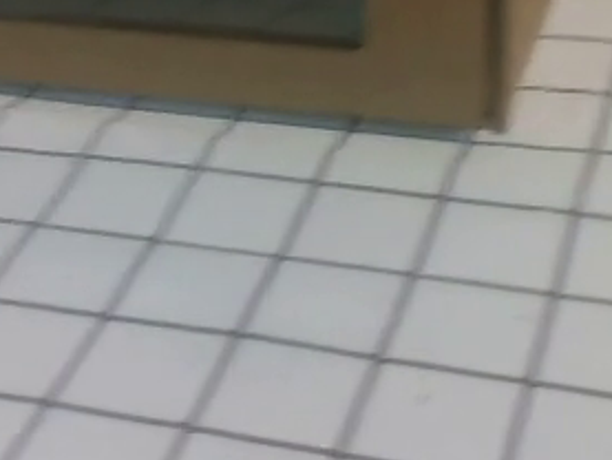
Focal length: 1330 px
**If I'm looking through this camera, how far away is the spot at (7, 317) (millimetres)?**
Maybe 459 mm.

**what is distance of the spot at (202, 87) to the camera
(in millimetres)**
I'd say 539 mm.

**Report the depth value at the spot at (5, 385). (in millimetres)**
About 434 mm.

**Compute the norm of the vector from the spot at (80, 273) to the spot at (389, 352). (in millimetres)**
Roughly 118 mm.

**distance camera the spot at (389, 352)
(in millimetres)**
It's 427 mm away.

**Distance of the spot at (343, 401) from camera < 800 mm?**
yes

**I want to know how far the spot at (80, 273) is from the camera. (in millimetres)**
The depth is 474 mm.

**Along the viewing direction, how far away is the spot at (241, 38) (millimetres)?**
Approximately 518 mm.

